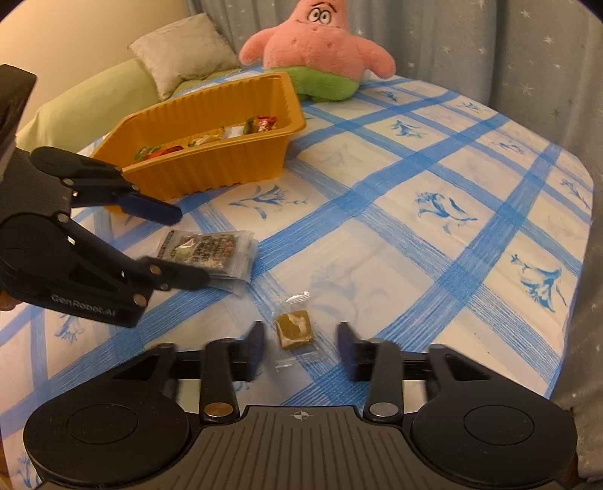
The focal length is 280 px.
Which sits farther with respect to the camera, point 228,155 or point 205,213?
point 205,213

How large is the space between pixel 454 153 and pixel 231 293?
29.6 centimetres

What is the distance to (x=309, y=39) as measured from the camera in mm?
313

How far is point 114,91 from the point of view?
93.4 cm

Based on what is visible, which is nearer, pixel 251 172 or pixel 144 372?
pixel 144 372

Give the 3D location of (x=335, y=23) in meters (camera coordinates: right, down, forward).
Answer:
(0.054, -0.368, 0.319)

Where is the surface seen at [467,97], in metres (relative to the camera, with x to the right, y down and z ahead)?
(0.339, -0.335, 0.431)

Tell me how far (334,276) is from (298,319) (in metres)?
0.05

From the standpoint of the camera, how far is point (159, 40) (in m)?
0.89

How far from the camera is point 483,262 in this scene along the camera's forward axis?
190mm

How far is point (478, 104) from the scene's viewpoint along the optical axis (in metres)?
0.41

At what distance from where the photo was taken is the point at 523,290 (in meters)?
0.17

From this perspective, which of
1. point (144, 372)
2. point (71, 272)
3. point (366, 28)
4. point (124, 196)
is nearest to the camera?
point (144, 372)

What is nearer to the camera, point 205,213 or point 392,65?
point 205,213

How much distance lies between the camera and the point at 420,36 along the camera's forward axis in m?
0.49

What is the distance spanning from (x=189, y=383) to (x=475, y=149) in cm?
39.5

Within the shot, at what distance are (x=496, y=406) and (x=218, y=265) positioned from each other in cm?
17.9

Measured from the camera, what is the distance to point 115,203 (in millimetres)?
173

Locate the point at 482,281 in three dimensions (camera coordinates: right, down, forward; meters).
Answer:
(0.135, 0.016, 0.179)

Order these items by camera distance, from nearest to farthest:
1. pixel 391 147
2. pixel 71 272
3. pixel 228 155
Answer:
1. pixel 71 272
2. pixel 228 155
3. pixel 391 147

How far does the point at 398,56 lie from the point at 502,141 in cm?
46.9

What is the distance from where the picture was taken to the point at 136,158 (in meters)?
0.35

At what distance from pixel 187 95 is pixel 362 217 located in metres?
0.33
